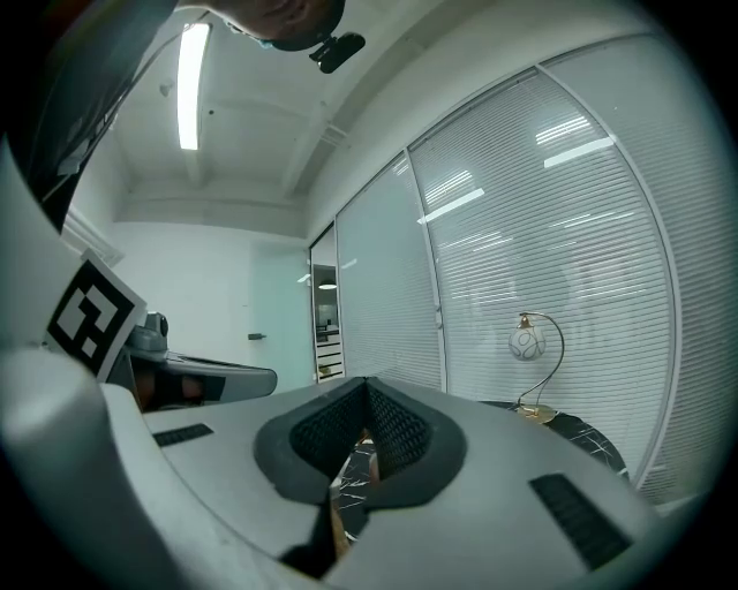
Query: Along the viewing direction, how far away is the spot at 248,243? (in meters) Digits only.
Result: 2.284
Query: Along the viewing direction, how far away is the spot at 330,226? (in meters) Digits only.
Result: 2.297
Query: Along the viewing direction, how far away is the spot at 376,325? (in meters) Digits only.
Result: 1.377
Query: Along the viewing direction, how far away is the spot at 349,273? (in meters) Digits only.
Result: 1.734
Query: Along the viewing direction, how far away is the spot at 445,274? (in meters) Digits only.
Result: 0.915
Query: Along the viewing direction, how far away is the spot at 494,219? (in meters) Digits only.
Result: 0.693
